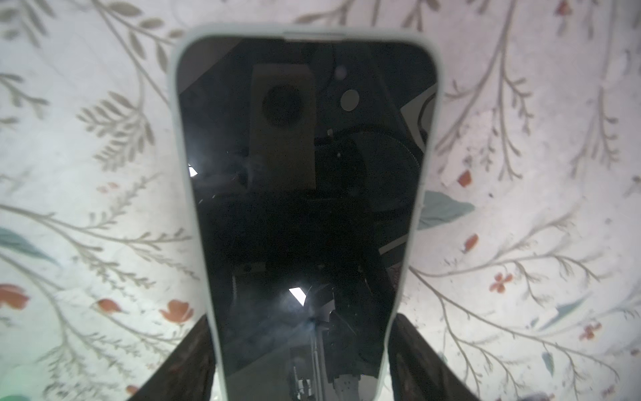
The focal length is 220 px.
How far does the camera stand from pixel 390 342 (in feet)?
0.319

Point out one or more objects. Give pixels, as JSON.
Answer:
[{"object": "pale case", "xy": [242, 33]}, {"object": "phone", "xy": [304, 173]}]

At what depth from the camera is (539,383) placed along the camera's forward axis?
139 mm

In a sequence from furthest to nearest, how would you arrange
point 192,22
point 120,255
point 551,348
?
point 551,348
point 120,255
point 192,22

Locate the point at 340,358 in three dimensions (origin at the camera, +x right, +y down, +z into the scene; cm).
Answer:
(1.6, 6.6, 9.9)

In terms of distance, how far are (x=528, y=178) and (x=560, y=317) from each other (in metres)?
0.088

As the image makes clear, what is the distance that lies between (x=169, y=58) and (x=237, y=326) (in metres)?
0.087

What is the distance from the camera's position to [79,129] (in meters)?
0.065

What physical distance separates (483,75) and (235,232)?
9.5 cm

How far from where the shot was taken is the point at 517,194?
89mm

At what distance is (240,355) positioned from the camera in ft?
0.301

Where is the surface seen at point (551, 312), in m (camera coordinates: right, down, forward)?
(0.128, 0.055, 0.117)

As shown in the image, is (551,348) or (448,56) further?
(551,348)

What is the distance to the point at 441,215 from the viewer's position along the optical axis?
88mm

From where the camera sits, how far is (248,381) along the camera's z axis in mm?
97

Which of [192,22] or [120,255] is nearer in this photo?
[192,22]

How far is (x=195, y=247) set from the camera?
8.2cm

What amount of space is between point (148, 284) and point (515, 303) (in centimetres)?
16.7
